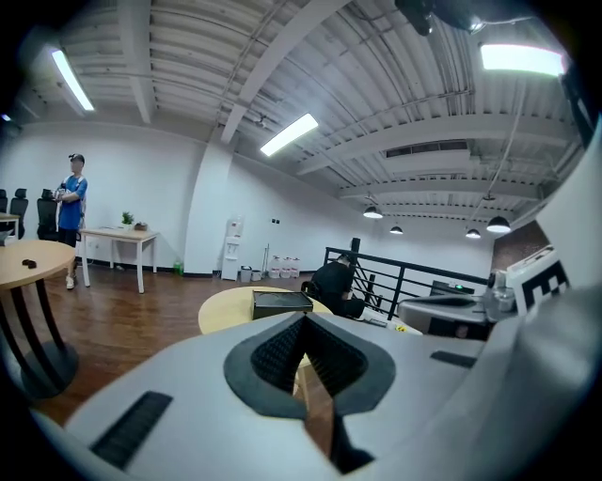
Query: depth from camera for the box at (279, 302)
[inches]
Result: ~21.7 in.
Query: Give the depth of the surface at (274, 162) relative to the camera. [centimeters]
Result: ~308.0 cm.
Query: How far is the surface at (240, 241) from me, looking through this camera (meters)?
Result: ~2.627 m.
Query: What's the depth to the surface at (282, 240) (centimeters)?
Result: ~354.8 cm.
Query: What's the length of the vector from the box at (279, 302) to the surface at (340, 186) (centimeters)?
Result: ~448.8 cm.
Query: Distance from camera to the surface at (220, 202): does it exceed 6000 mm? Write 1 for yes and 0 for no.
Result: 0
